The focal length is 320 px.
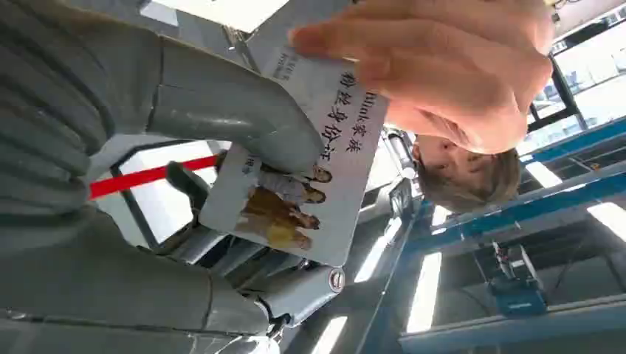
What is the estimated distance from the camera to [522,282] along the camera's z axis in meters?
2.083

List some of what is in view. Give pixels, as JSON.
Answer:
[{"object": "white printed card", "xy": [342, 195]}]
